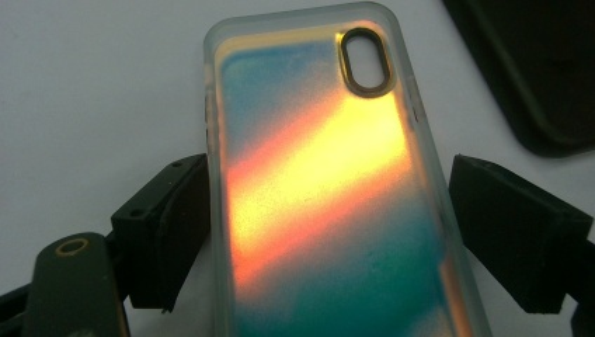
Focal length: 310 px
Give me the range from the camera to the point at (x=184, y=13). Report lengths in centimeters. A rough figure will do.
13 cm
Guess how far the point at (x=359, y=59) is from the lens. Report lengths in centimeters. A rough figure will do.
11 cm
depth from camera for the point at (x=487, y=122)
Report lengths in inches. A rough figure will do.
4 in
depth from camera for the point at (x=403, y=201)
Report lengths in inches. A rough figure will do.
3 in
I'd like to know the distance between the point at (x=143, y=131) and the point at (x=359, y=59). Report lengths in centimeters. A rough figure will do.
8 cm
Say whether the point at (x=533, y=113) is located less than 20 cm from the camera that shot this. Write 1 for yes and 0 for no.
1
